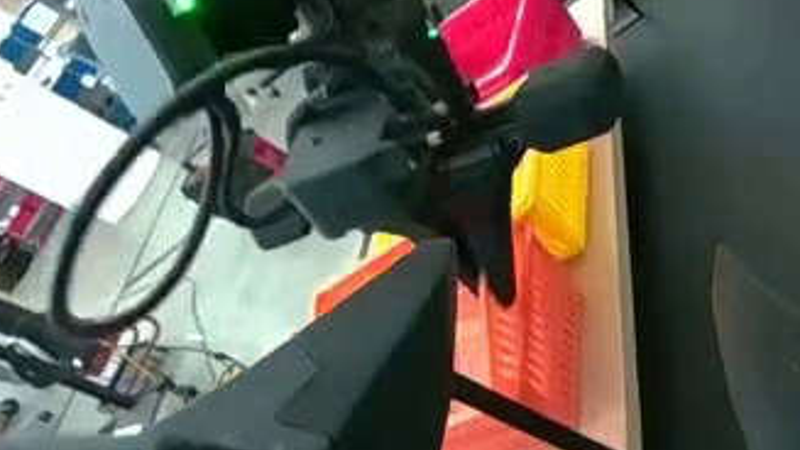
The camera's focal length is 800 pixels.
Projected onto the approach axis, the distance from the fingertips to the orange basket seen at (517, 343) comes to 23.9 cm.
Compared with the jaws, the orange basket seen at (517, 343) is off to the left.
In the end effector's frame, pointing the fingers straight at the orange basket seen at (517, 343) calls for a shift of 1.0 cm left and 17.7 cm down.
